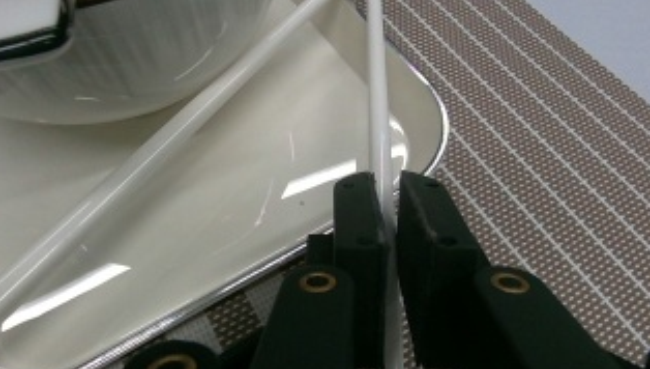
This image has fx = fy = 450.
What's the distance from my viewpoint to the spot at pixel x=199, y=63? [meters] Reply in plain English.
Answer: Around 0.114 metres.
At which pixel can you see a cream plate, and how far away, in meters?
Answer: x=218, y=233, 0.133 metres
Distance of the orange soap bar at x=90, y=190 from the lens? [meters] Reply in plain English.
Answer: I don't see an orange soap bar.
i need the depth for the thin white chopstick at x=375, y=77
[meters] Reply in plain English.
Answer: I'd say 0.142 metres.
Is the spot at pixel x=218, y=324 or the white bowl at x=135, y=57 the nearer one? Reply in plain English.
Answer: The white bowl at x=135, y=57 is closer.
